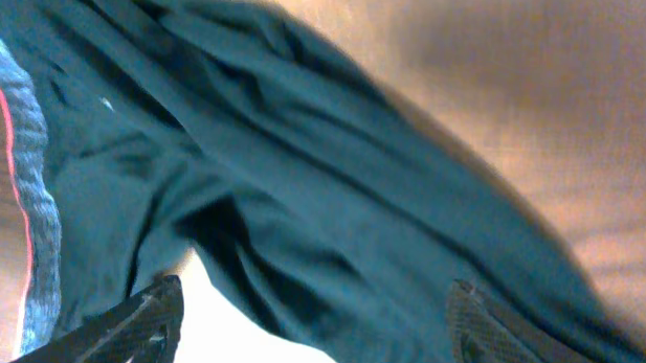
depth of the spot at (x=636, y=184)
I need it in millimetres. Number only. 201
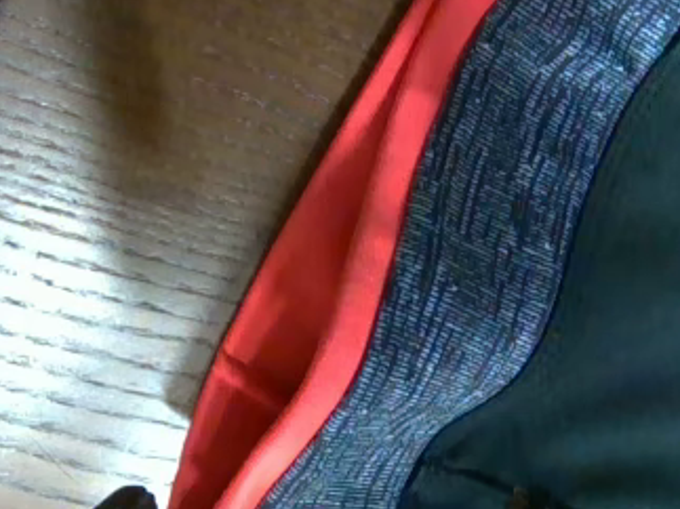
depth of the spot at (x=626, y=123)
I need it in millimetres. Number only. 154
